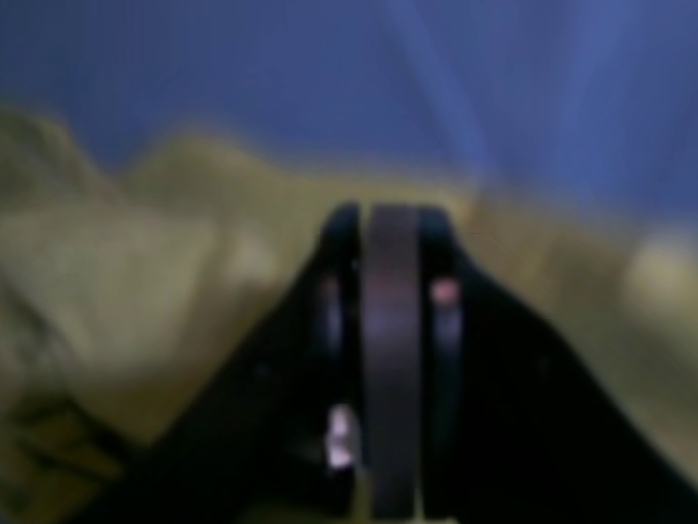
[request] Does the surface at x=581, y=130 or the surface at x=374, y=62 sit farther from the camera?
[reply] The surface at x=374, y=62.
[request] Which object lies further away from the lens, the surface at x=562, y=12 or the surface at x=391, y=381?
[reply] The surface at x=562, y=12.
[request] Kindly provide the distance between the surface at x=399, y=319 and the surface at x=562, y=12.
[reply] 14.6 centimetres.
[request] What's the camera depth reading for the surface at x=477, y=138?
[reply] 20.5 centimetres.
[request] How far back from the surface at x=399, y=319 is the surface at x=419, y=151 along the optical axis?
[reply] 12.4 centimetres.
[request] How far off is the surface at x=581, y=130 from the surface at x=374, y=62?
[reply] 7.4 centimetres.
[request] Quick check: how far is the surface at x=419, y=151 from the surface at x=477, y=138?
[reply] 1.8 centimetres.
